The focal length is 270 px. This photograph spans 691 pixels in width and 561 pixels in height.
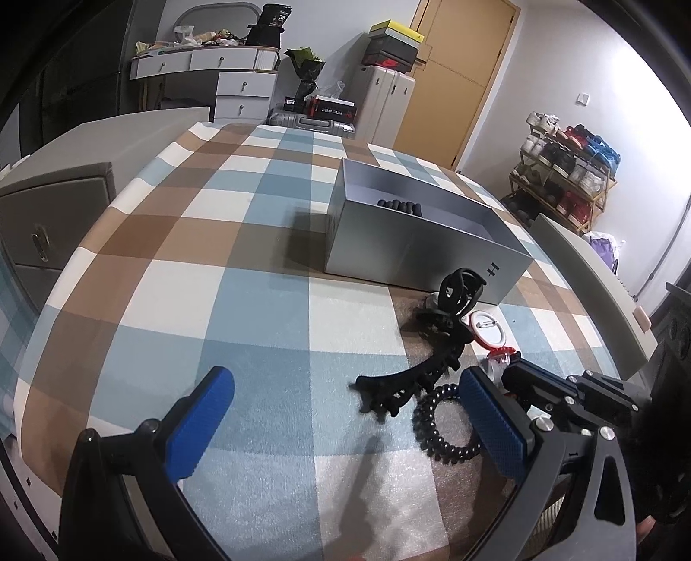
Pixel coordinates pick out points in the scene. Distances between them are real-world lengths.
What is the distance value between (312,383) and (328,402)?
0.014 meters

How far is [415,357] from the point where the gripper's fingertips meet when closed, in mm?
63

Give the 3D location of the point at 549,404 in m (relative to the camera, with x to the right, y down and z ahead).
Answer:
(0.119, 0.064, 0.112)

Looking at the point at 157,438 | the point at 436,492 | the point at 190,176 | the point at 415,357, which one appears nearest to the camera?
the point at 157,438

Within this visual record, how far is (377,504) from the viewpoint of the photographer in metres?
0.100

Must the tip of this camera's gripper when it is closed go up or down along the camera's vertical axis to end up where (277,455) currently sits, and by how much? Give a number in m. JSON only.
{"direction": "down", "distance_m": 0.042}

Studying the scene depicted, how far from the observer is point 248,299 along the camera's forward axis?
0.551 feet

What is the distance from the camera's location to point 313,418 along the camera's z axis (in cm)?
12.6

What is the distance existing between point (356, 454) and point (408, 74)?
2.363 m

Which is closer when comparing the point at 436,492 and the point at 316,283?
the point at 436,492

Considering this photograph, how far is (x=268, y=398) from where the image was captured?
0.128 metres

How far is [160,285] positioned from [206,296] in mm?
39

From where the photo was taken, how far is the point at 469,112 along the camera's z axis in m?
1.806

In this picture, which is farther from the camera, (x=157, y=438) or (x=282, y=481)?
(x=282, y=481)

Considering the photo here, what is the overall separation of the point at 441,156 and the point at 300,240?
247.4 centimetres

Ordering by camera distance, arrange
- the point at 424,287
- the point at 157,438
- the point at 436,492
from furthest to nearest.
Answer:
the point at 424,287 > the point at 436,492 > the point at 157,438

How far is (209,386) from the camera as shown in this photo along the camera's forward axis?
8.7 centimetres

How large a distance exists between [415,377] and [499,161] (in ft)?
7.801

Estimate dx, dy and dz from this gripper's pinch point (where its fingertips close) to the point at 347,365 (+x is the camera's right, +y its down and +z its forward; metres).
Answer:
(0.001, 0.007, 0.025)

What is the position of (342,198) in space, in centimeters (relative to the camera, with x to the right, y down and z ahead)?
(-0.2, -6.6, 17.5)

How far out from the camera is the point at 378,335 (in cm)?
17.7

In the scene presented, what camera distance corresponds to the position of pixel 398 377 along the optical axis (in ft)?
0.481

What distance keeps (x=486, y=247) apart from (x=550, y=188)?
5.317 ft

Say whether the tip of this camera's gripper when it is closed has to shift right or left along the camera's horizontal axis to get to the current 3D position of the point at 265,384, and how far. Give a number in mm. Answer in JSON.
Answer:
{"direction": "left", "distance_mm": 43}

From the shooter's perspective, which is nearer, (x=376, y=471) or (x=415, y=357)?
(x=376, y=471)

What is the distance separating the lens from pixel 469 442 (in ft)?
0.442

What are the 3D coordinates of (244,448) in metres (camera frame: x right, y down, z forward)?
(-0.049, 0.073, 0.105)
